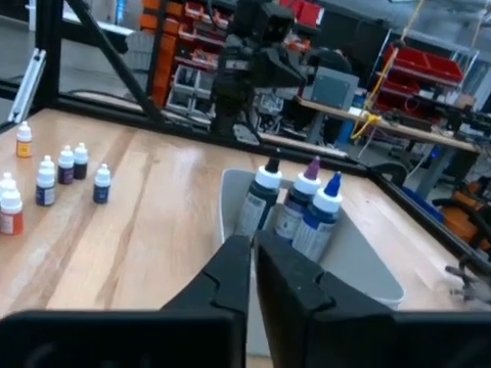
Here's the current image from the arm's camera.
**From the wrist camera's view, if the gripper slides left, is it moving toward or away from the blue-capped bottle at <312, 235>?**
away from

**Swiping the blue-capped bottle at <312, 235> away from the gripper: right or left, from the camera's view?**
right

